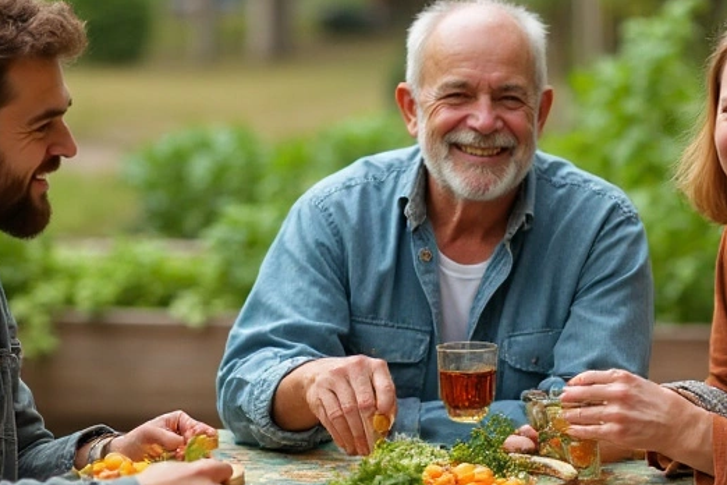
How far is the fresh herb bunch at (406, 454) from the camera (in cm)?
323.8
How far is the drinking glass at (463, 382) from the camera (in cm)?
338.1
